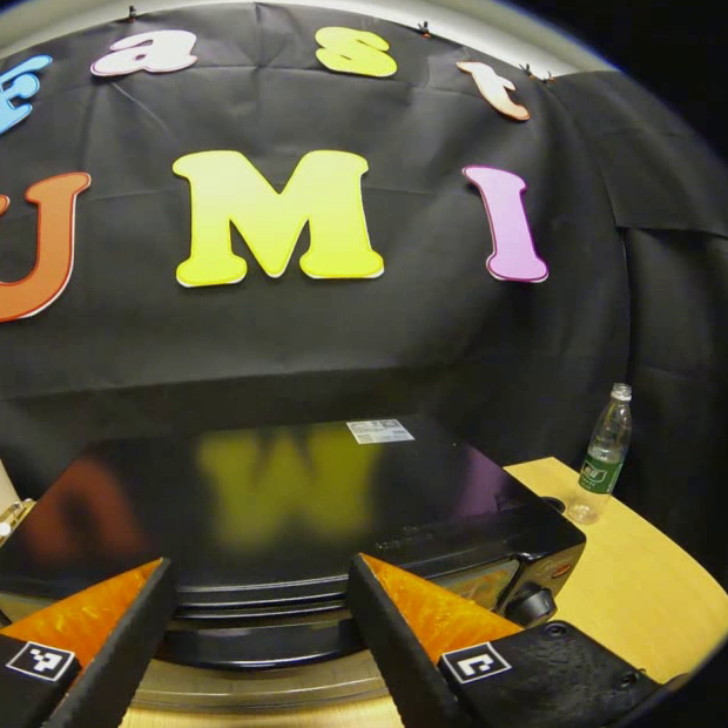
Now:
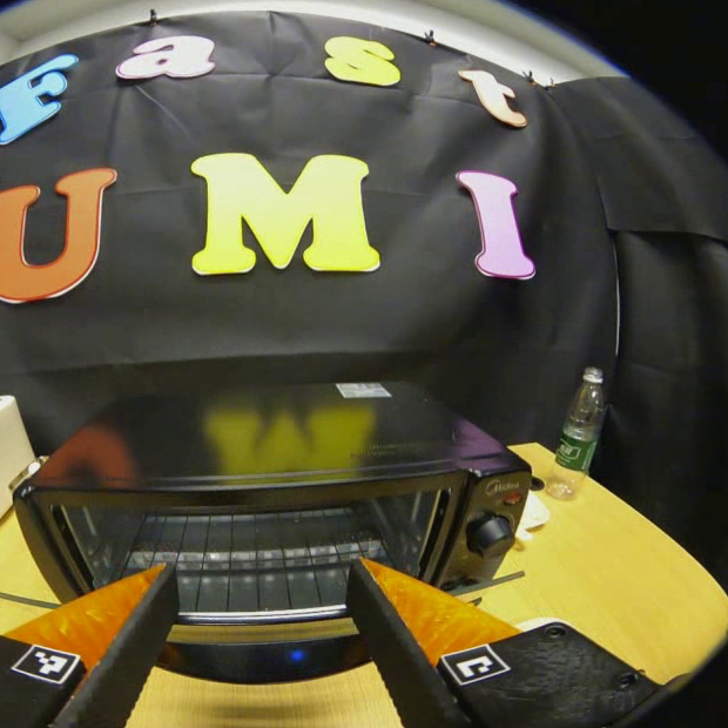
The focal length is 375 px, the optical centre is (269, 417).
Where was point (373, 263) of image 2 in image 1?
[377, 269]
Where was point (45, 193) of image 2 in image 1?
[14, 201]
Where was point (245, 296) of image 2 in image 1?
[237, 309]
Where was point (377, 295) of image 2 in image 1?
[381, 304]
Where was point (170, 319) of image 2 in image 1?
[155, 338]
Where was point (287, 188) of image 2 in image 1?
[279, 187]
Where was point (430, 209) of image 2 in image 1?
[435, 208]
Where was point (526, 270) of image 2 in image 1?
[539, 273]
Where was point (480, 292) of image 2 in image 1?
[491, 298]
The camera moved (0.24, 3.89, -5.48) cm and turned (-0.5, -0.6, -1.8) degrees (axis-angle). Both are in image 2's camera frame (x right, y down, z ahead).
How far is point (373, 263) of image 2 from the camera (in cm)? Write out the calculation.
Match in image 1: (377, 269)
Lens distortion: too large to triangulate
Estimated depth ~ 57.0 cm
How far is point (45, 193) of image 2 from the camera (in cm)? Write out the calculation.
Match in image 1: (14, 201)
Lens distortion: too large to triangulate
Estimated depth ~ 47.1 cm
